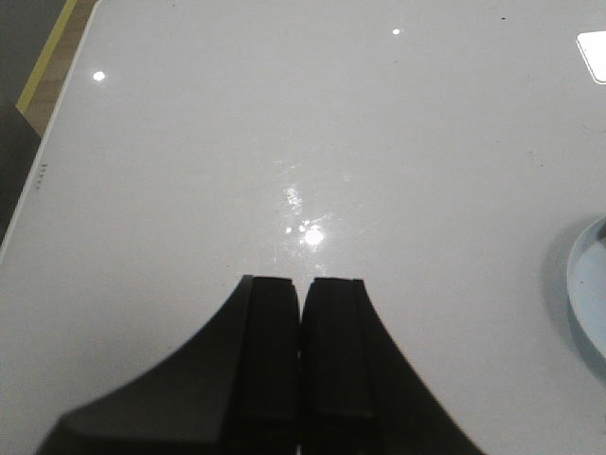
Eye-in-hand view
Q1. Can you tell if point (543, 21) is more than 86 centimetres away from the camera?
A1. No.

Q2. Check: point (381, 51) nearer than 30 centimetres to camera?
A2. No.

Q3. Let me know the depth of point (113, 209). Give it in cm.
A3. 53.7 centimetres.

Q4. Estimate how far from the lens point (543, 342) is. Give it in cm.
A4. 40.5 centimetres.

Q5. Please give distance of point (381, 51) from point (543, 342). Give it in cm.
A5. 41.4 centimetres.

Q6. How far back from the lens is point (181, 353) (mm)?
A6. 82 millimetres.

